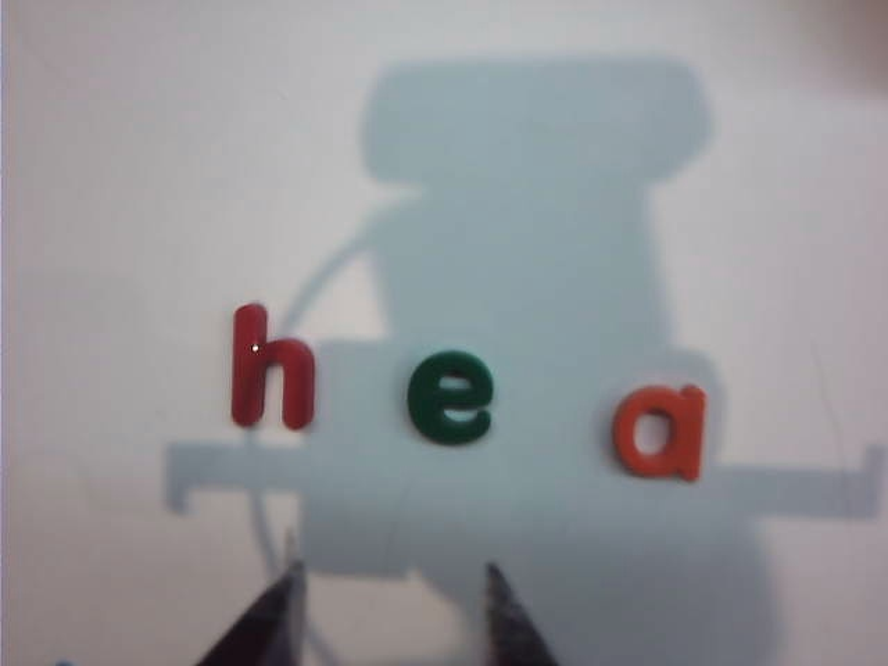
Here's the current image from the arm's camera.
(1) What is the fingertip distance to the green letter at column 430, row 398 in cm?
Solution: 6.7 centimetres
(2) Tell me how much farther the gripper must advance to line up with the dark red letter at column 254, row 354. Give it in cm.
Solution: 7.3 centimetres
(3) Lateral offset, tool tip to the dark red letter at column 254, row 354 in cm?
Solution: left by 4.4 centimetres
